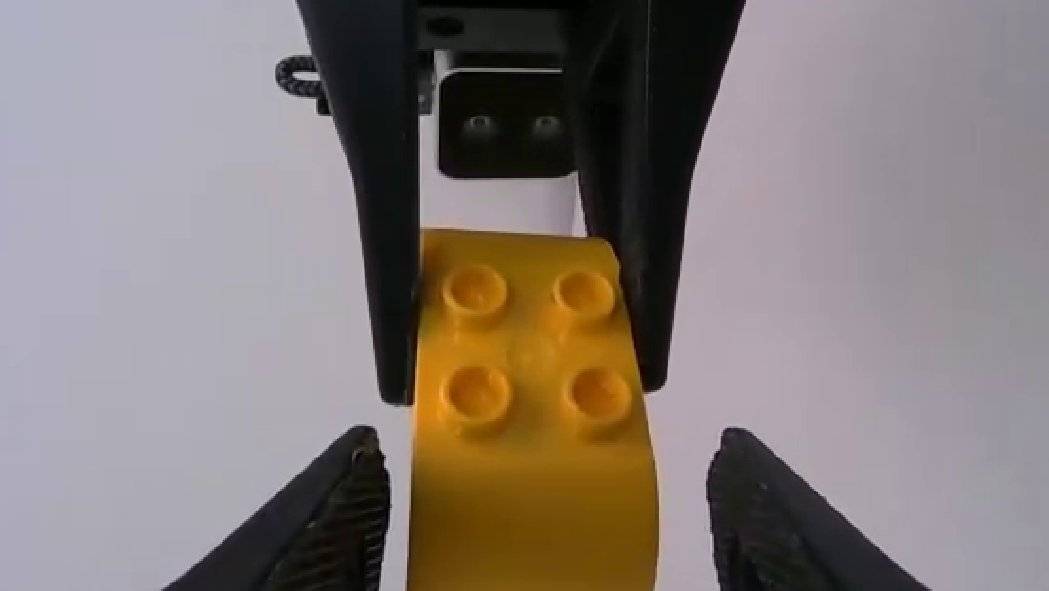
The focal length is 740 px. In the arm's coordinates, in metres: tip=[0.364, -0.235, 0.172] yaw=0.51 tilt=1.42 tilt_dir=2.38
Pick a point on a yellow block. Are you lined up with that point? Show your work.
Yellow block: pixel (534, 542)
Where the gripper would land if lowered straight down: (544, 468)
Offset right in the picture ≈ -0.004 m
Offset up in the picture ≈ -0.008 m
Picture right, in the arm's axes = (cos(yaw), sin(yaw)) = (cos(0.51), sin(0.51)) = (0.873, 0.488)
Picture up, in the arm's axes = (-sin(yaw), cos(yaw)) = (-0.488, 0.873)
Move = offset right · picture right + offset up · picture up = -0.004 · (0.873, 0.488) + (-0.008) · (-0.488, 0.873) = (0.000, -0.009) m
Target = tip + move = (0.364, -0.235) + (0.000, -0.009) = (0.364, -0.244) m
Length of the move = √(0.000² + (-0.009)²) = 0.009 m
Lined up (within 0.02 m)? 0.009 < 0.02, so yes
